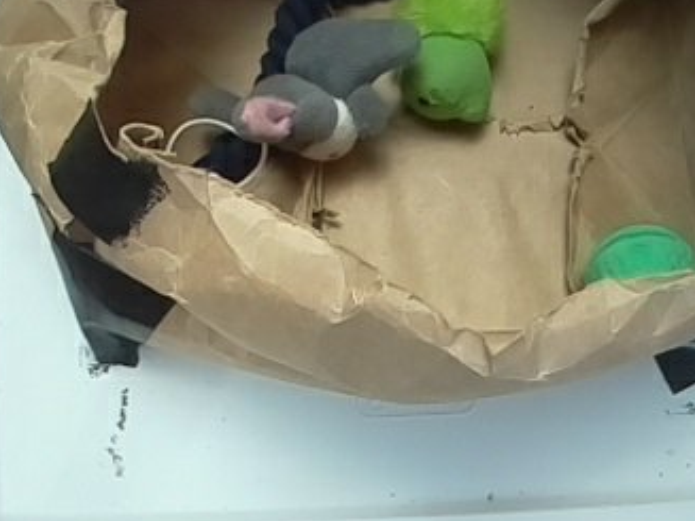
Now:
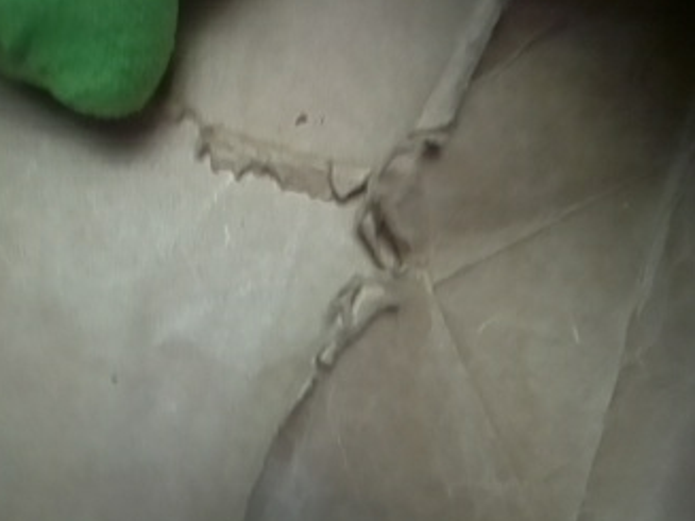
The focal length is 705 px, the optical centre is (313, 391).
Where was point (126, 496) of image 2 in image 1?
[521, 255]
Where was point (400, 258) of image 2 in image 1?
[586, 140]
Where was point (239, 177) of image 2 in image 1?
[518, 134]
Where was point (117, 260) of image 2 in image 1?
[487, 175]
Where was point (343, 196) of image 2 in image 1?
[557, 127]
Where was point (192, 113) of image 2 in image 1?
[494, 118]
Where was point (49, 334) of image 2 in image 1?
[474, 207]
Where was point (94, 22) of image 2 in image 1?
[477, 89]
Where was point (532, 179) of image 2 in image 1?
[622, 98]
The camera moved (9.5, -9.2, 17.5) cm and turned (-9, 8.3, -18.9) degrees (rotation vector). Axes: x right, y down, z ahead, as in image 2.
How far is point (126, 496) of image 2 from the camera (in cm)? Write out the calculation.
In image 1: (521, 255)
Lens distortion: small
Corrected for the turn = (521, 255) rotated by (9, -8.3, 18.9) degrees = (471, 204)
Parallax in x = 471 - 126 = 345 px
Pixels from centre = 471 - 313 = 158 px
Depth = (focal length * move right - pixels from centre * move ahead) / parallax = (705 * 9.5 - 158 * 17.5) / 345 = (6697.5 - 2765) / 345 = 3932.5 / 345 = 11.4 cm
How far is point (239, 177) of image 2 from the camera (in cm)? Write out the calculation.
In image 1: (518, 134)
Lens distortion: small
Corrected for the turn = (518, 134) rotated by (9, -8.3, 18.9) degrees = (513, 83)
Parallax in x = 513 - 239 = 274 px
Pixels from centre = 513 - 313 = 200 px
Depth = (focal length * move right - pixels from centre * move ahead) / parallax = (705 * 9.5 - 200 * 17.5) / 274 = (6697.5 - 3500) / 274 = 3197.5 / 274 = 11.7 cm
